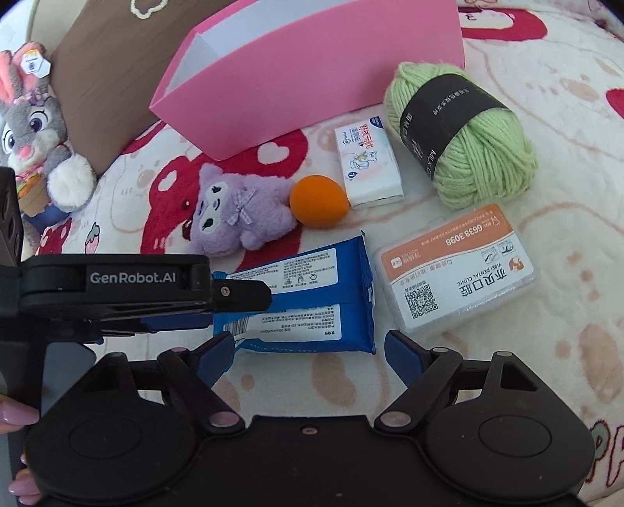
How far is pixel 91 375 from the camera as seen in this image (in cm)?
6.7

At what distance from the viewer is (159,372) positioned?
8.0cm

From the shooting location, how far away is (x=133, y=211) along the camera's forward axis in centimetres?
37.0

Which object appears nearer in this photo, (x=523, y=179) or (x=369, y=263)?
(x=523, y=179)

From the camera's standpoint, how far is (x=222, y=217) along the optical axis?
228 millimetres

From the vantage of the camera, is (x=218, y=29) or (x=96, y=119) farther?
(x=96, y=119)

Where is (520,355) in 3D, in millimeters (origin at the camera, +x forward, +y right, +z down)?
(132, 124, 50)

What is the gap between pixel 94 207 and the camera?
460 millimetres

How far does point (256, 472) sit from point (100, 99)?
24.40 inches

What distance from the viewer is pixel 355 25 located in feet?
0.516

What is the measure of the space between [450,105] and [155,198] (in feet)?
1.193

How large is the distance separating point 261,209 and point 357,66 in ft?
0.482

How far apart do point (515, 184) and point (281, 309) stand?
0.170 m

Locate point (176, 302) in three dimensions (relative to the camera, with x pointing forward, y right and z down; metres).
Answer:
(0.103, -0.051, 0.012)

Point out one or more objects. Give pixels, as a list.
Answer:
- clear dental case (456, 273)

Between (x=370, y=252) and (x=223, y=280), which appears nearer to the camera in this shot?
(x=223, y=280)

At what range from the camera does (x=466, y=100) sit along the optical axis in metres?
0.127

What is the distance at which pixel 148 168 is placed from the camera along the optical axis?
1.287 ft
